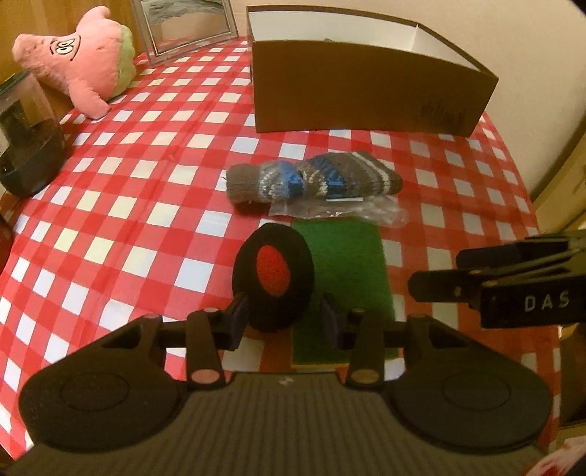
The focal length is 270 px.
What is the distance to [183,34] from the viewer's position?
434 millimetres

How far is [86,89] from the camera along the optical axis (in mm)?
296

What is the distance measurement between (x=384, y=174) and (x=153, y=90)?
0.400m

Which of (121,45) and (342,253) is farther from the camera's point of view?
(121,45)

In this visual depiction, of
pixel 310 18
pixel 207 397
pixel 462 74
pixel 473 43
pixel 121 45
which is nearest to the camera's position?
pixel 207 397

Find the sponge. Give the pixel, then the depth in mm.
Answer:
(344, 271), 184 mm

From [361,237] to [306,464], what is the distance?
178mm

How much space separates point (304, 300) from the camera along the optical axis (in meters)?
0.165

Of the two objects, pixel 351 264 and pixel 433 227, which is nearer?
pixel 351 264

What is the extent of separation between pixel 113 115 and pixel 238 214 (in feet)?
0.994

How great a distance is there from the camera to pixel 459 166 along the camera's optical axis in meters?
0.303

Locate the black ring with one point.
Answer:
(273, 282)

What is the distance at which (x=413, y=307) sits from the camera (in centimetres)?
20.2

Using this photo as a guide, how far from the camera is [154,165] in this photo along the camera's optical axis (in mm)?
281

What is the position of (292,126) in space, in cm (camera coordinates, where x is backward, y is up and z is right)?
(-31.1, 12.7, 0.9)

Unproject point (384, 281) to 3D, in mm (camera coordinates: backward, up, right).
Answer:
(-183, -35, 70)

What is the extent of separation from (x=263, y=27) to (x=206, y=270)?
1.395 ft

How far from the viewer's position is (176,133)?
31.2cm

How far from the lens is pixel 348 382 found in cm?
5.9
